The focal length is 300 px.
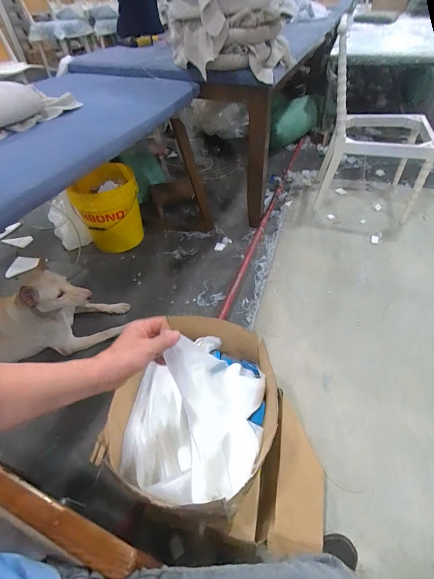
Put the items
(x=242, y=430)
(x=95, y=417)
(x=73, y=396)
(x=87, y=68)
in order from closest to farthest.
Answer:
(x=73, y=396) < (x=242, y=430) < (x=95, y=417) < (x=87, y=68)

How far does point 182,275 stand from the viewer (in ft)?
4.82

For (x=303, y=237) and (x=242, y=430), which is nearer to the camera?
(x=242, y=430)

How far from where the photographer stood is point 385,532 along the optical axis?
804 mm

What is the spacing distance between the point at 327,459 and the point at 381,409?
24.5 cm

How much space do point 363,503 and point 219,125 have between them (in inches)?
100.79

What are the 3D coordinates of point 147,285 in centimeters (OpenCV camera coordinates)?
(-32.8, -2.4, 145.3)

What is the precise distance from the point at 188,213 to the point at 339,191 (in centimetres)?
97.1

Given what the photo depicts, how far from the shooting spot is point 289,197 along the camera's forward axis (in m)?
1.84

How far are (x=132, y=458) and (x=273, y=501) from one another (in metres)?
0.36

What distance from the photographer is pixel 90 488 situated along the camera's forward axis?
0.92m

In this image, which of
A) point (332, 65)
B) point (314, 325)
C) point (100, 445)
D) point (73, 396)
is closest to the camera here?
point (73, 396)

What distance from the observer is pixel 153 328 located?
1.673 feet

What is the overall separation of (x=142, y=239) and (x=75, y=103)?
0.75 m

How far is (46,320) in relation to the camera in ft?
3.72

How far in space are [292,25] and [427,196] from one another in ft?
4.65

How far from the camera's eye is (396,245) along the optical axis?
1.49 meters

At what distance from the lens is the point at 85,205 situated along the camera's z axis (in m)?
1.38

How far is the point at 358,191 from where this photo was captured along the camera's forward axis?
184.7cm

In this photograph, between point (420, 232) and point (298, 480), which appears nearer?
point (298, 480)

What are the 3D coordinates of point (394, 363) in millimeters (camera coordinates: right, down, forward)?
(642, 261, 1097)

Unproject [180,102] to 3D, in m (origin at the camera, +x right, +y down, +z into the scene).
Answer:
(-0.134, -0.696, 1.070)

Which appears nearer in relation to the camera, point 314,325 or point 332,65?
point 314,325
